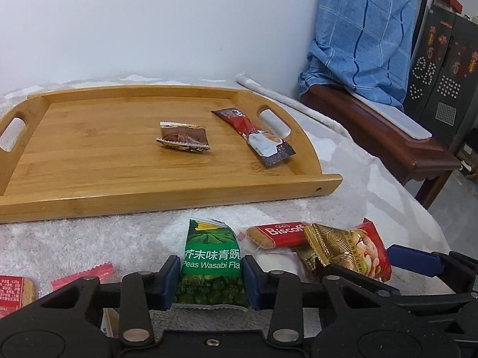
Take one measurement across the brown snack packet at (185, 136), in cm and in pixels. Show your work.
Real size: about 4.9 cm
Edges: (161, 134), (207, 139)
Size in pixels = sqrt((207 - 161)^2 + (139 - 134)^2) = 46 px
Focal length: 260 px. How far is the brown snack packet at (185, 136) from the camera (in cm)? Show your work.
Depth = focal length * real size / size in pixels = 260 * 4.9 / 46 = 27.7 cm
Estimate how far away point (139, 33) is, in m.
0.50
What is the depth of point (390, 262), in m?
0.18
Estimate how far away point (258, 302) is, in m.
0.10
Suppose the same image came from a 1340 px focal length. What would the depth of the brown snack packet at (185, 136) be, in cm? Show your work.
Depth = focal length * real size / size in pixels = 1340 * 4.9 / 46 = 142.7 cm
